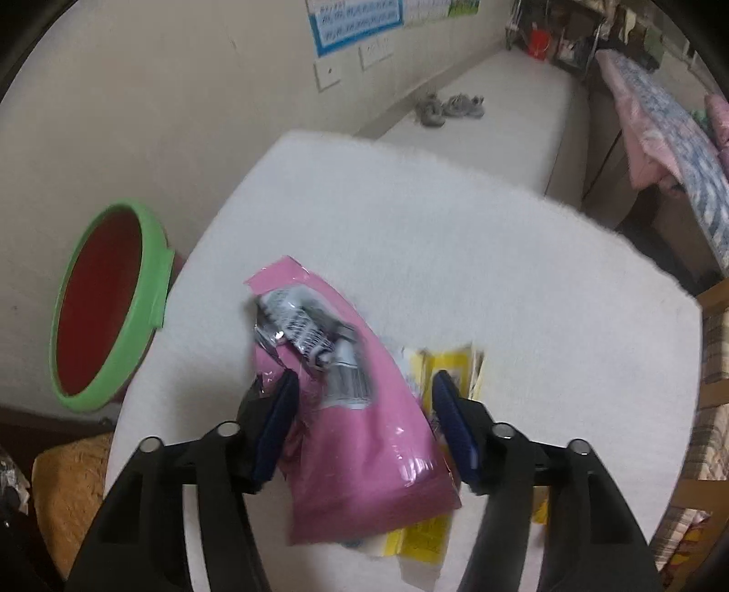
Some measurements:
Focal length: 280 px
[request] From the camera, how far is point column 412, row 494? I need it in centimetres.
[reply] Approximately 7.5 centimetres.
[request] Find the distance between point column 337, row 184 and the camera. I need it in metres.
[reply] The depth is 0.208 metres.
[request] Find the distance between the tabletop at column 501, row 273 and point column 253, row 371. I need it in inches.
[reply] Straight line: 6.9 inches.
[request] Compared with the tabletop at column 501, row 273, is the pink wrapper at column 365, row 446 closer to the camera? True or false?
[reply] True.
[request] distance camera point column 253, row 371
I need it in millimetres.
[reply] The camera is 168 millimetres from point column 253, row 371.
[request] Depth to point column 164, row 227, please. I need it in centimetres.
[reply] Roughly 42.7 centimetres.
